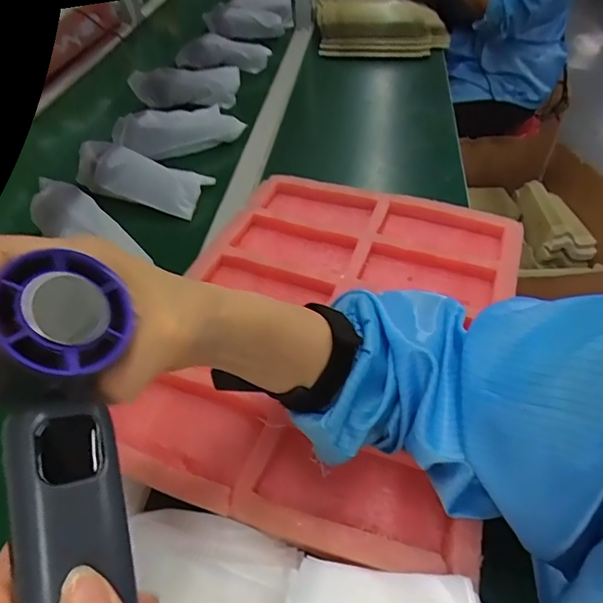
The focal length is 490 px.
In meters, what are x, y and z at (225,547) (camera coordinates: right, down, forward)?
(-0.055, 0.177, 0.351)

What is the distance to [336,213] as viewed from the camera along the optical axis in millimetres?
629

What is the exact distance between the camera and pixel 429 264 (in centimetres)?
55.4

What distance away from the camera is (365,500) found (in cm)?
37.8

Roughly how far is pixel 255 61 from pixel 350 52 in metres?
0.21

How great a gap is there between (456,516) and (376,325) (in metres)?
0.15

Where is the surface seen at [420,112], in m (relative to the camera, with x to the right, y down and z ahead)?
(0.227, -0.360, 0.930)

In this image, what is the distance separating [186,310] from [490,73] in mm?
1274

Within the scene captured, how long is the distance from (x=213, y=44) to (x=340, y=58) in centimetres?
25.7

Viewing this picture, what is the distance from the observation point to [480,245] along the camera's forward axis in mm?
576

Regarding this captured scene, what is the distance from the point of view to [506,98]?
127.9 centimetres

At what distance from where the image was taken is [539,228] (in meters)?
1.22

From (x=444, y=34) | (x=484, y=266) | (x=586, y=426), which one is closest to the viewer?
(x=586, y=426)

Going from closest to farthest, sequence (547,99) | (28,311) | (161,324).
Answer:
(28,311), (161,324), (547,99)

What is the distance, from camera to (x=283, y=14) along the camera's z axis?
3.794ft

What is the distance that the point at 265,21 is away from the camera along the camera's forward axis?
1050 mm

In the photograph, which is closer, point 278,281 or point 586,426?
point 586,426

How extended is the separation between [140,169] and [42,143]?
574 millimetres

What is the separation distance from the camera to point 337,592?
0.31 metres

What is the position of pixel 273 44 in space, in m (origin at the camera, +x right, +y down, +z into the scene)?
(-0.064, -0.579, 1.103)

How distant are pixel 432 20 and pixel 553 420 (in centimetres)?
98.1

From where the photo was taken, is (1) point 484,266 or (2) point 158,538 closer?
(2) point 158,538

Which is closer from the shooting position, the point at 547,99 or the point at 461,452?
the point at 461,452
